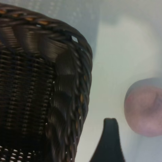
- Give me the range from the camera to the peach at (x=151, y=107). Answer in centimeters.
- approx. 22.1 cm
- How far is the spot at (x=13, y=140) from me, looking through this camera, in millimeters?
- approx. 251 mm
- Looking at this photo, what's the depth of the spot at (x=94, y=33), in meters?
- approx. 0.243 m
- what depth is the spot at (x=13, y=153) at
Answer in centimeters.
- approx. 25.0 cm
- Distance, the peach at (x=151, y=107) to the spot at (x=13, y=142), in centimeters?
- approx. 19.6 cm
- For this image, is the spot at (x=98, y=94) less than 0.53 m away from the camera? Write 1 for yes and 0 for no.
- 1
